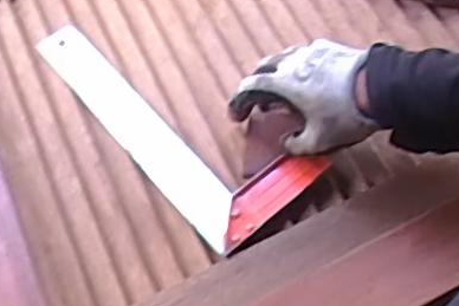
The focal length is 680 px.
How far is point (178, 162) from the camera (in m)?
0.630
